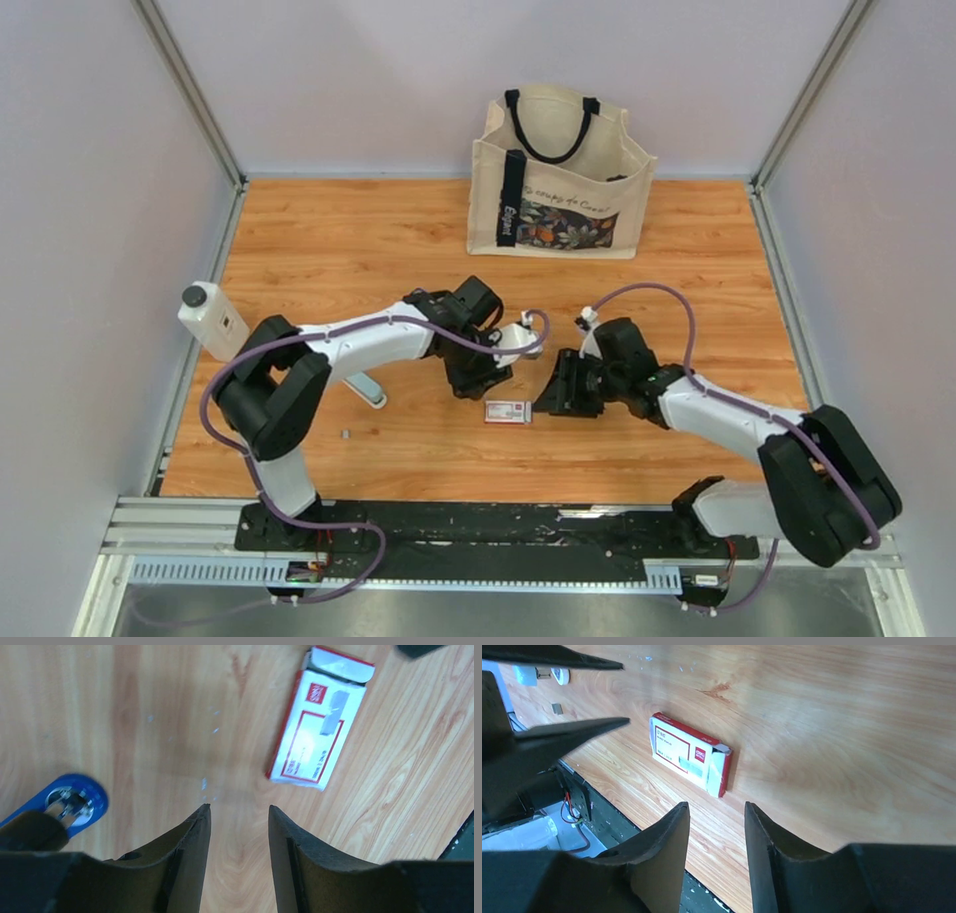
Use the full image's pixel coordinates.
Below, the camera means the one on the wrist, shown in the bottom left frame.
Prompt: Does the hand's line of travel pass the blue stapler near [67, 804] at a distance of 4.8 cm or less?
A. Yes B. No
Response: B

Prompt: How far is the blue stapler near [67, 804] from me, looking through this camera?
A. 15 cm B. 10 cm
Response: A

